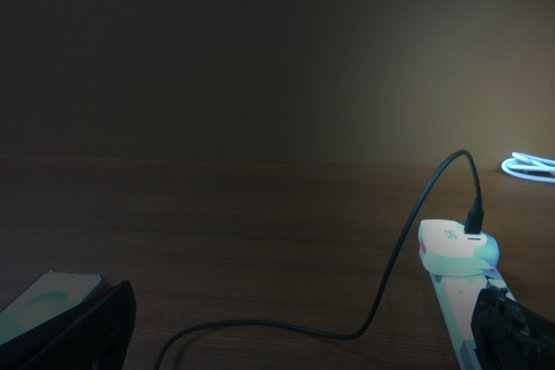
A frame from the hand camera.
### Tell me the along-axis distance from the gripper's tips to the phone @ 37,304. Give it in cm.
About 17.1 cm.

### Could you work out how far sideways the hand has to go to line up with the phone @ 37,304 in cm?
Best guess: 25.0 cm to the left.

